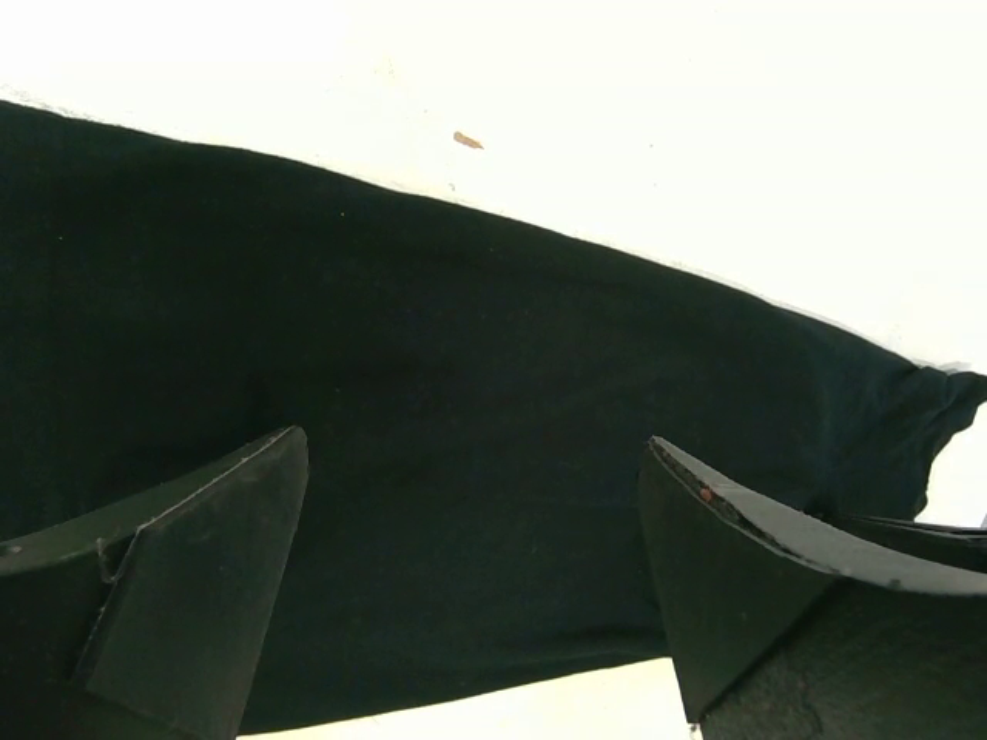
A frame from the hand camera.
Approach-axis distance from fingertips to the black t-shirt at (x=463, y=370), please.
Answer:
7.5 cm
